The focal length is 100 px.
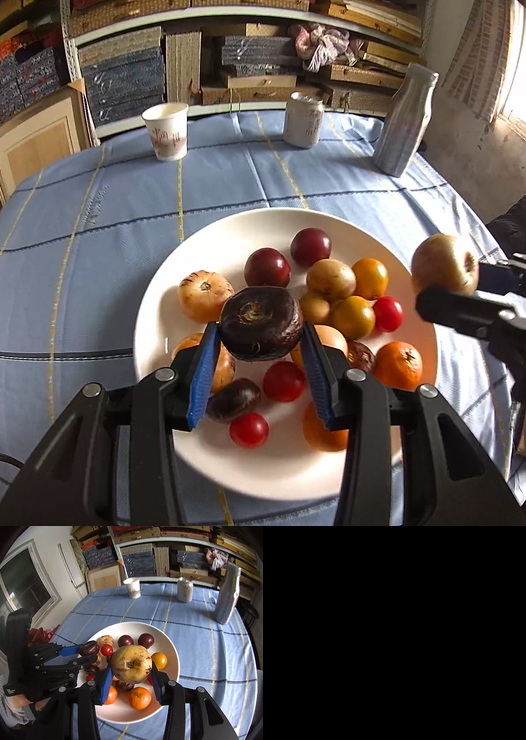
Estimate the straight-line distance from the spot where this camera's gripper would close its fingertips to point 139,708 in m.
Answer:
0.095

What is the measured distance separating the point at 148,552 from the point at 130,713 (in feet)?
4.405

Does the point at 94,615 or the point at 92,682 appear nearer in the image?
the point at 92,682

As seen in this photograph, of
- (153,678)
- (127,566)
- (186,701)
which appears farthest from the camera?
(127,566)

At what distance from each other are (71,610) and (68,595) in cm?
22.7

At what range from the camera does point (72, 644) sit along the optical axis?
0.351 m

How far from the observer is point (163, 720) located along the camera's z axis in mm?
150

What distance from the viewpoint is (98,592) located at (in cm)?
59.3

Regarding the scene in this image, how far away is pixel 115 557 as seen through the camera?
3.347 feet

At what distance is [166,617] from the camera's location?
0.323 metres

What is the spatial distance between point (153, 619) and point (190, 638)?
5.34 inches

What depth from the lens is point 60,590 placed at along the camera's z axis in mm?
1007

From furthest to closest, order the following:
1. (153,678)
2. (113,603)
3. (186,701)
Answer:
(113,603), (153,678), (186,701)

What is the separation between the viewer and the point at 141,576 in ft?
3.778

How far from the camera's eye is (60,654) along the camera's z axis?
0.156m

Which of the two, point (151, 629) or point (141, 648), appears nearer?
point (141, 648)

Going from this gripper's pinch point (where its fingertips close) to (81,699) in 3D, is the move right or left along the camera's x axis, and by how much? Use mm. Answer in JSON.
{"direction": "left", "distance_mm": 37}

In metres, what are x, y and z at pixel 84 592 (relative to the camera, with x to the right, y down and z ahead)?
(-0.765, -0.729, 1.379)

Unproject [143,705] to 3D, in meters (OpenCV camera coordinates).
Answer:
(0.020, 0.119, 0.150)

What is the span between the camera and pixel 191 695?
0.210ft

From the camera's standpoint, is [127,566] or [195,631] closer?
[195,631]

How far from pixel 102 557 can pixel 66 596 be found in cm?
74.9

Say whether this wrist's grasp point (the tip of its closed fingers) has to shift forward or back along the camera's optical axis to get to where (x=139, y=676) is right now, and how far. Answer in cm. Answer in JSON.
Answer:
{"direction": "back", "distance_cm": 3.3}

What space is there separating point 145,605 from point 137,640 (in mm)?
186

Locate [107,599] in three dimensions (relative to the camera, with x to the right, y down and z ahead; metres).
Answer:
(-0.130, -0.209, 0.502)

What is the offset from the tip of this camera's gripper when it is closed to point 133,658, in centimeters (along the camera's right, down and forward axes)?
(0.0, -1.6, -2.8)

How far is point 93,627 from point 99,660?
7.17 inches
